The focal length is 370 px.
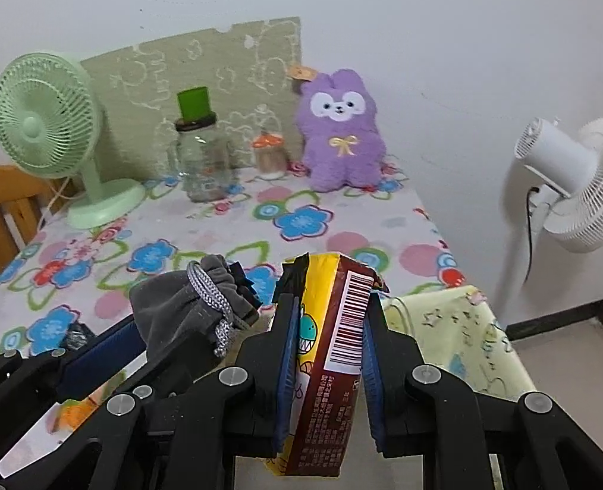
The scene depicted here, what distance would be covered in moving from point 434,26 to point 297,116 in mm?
317

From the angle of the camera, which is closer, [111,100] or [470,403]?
[470,403]

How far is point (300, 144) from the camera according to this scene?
698mm

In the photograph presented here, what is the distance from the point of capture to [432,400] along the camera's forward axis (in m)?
0.07

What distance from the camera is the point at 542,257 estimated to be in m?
0.87

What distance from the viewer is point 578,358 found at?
95.8cm

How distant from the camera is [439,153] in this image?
0.71 meters

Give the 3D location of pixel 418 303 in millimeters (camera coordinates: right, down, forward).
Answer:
(77, 40, 231)

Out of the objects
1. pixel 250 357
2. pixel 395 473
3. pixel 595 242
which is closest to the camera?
pixel 250 357

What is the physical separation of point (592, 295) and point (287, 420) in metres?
1.35

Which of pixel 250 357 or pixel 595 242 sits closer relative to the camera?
pixel 250 357

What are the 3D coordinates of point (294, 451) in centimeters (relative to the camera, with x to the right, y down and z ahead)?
(-0.3, 6.1, 9.6)

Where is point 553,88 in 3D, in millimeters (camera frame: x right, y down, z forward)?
(553, -336, 610)

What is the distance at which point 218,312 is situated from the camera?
0.15 metres

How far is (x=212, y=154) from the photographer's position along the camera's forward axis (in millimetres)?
566

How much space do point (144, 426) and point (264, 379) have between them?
0.101ft

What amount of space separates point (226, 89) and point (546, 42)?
0.67 metres

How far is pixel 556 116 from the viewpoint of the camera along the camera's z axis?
645 millimetres

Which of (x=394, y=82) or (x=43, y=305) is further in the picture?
(x=394, y=82)

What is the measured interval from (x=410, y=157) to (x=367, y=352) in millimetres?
683

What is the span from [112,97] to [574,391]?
1.50 m

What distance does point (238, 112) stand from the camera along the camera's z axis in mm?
661

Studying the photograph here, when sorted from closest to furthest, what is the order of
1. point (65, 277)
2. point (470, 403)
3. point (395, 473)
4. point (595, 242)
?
1. point (470, 403)
2. point (395, 473)
3. point (65, 277)
4. point (595, 242)
